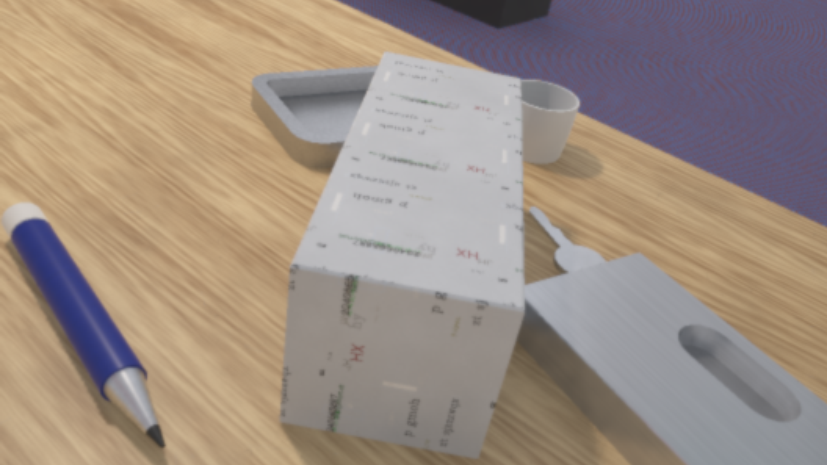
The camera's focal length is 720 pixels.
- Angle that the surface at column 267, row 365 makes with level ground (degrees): 0 deg
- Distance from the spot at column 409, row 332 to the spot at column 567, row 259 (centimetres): 14.0 centimetres
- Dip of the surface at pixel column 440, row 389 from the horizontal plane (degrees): 90 deg
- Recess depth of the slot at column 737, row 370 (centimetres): 1.0 centimetres
